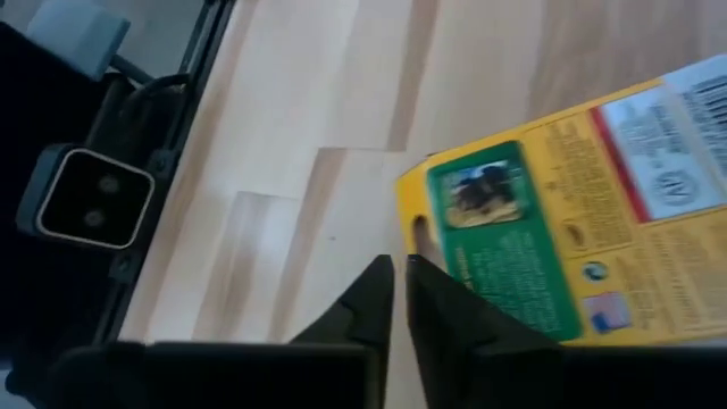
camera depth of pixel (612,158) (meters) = 0.106
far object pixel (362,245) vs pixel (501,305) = pixel (362,245)
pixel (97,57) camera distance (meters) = 0.481
